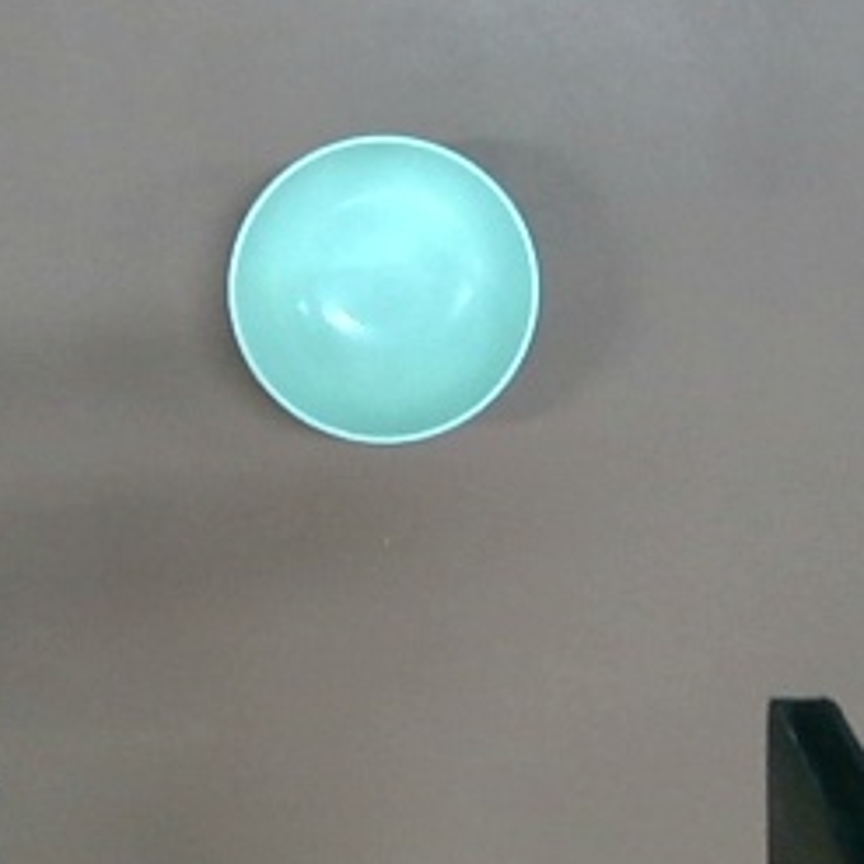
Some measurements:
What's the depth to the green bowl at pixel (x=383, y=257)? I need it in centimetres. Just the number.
63.2

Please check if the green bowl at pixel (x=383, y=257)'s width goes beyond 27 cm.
No.

